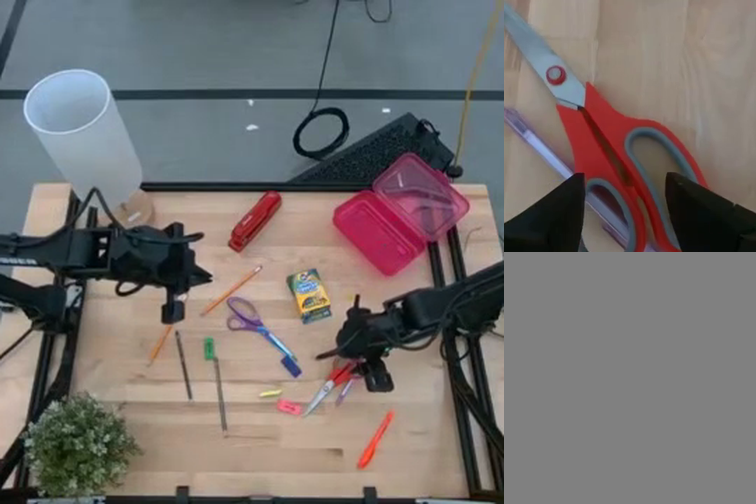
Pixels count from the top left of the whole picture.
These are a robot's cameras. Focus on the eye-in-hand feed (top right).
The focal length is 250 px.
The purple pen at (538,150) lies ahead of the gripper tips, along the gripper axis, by 4 cm.
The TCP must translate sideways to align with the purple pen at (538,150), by 5 cm to the left.
